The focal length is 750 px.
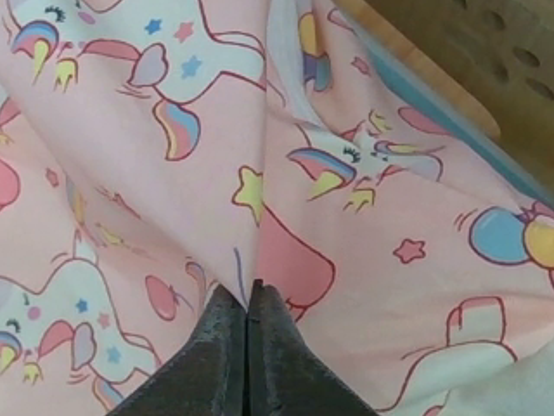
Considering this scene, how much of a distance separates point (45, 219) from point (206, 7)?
0.08 metres

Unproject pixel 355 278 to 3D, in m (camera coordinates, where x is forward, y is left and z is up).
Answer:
(0.149, -0.015, -0.014)

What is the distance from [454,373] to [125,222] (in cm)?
7.8

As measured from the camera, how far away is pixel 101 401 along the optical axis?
199 millimetres

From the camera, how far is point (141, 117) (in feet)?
0.48

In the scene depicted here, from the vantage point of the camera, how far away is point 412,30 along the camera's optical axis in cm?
32.4

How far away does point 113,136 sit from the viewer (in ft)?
0.49

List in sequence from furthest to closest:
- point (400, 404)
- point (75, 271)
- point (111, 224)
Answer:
point (75, 271), point (111, 224), point (400, 404)

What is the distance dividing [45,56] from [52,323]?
0.08m

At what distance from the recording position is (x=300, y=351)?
0.346ft

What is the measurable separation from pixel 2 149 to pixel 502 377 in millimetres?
145

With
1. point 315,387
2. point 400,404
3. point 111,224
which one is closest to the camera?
point 315,387

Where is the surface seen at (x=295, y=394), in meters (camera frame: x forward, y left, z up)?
(0.090, -0.002, -0.022)

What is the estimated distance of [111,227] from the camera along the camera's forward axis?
178mm

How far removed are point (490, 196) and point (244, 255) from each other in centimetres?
5.2

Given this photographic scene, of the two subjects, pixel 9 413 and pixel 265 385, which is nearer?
pixel 265 385

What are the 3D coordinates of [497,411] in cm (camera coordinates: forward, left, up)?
(14.6, -4.3, -4.0)

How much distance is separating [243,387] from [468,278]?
62 mm

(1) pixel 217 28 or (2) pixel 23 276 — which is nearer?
(1) pixel 217 28

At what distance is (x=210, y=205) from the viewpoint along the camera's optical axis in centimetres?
13.5

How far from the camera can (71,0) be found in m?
0.17

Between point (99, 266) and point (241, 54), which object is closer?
point (241, 54)

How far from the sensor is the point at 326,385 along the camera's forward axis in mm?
93
